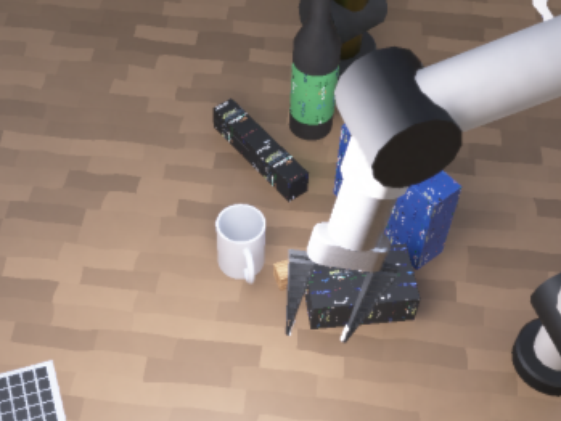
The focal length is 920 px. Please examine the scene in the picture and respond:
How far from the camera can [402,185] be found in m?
0.868

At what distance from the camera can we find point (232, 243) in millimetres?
1339

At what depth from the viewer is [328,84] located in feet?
4.904

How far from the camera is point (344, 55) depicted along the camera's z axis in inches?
65.19

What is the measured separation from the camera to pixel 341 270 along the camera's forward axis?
135.2 cm

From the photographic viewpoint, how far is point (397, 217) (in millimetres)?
1395
